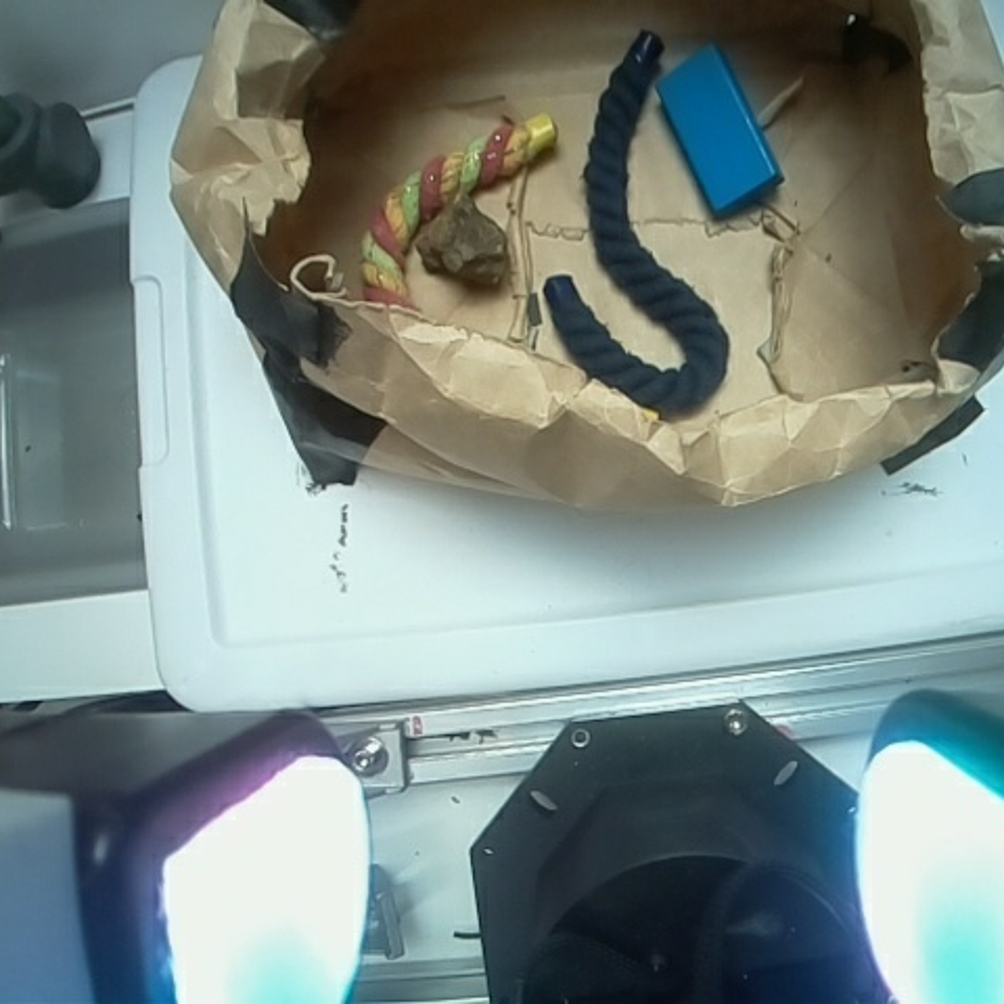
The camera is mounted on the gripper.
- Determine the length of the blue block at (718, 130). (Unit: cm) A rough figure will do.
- 7 cm.
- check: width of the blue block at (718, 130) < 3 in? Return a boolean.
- True
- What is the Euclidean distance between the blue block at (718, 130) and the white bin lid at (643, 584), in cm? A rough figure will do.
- 19 cm.
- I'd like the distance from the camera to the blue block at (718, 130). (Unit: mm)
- 282 mm.
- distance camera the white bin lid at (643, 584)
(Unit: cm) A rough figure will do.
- 29 cm.
